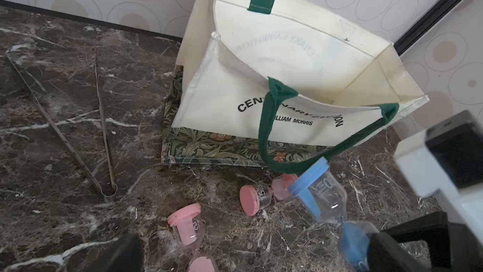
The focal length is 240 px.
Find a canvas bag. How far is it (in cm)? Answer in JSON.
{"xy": [269, 51], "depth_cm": 39.7}
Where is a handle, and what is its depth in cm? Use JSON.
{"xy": [281, 92], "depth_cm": 23.1}
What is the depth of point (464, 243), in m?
0.157
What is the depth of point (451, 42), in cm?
66.4
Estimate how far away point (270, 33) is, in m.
0.370
